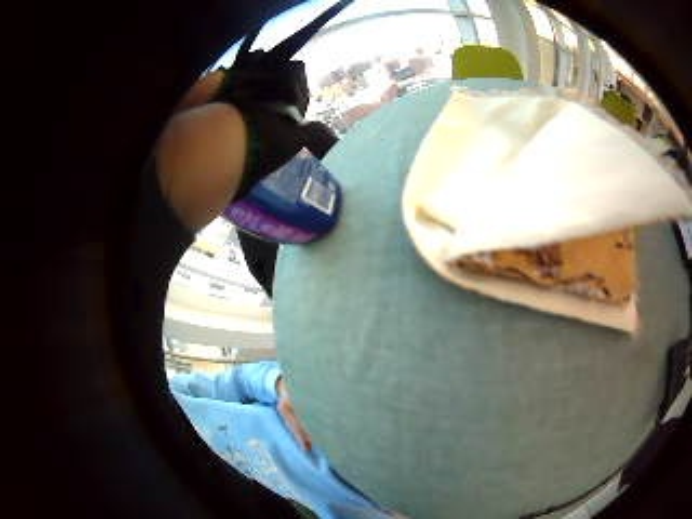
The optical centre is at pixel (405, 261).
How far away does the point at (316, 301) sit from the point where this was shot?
16 cm

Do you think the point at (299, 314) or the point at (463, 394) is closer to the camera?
The point at (463, 394)

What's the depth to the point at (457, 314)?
11 cm

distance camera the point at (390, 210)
15 cm

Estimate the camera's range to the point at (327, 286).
16 cm

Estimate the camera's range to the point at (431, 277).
12 cm

